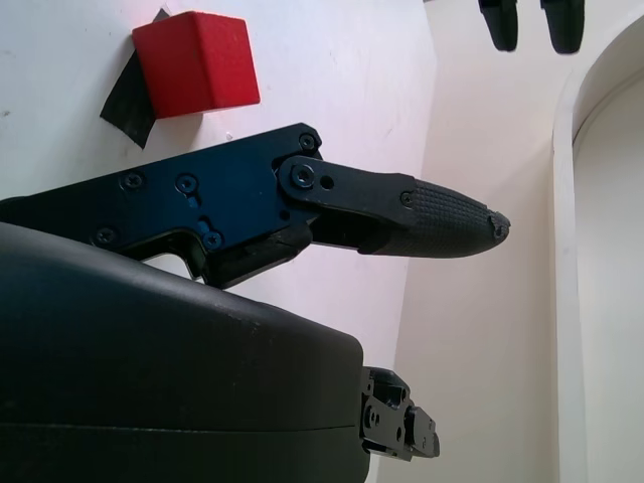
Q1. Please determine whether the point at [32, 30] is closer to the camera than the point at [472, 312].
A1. Yes

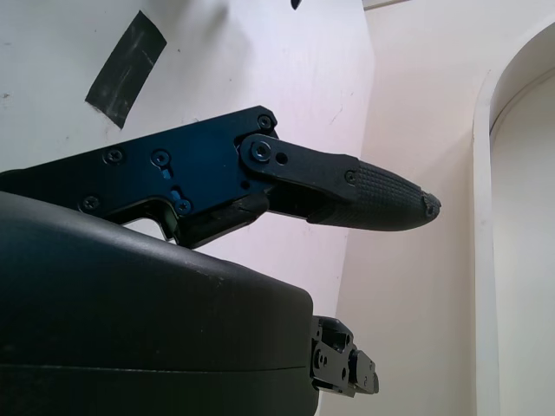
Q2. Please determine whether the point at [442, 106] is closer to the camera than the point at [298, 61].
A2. No

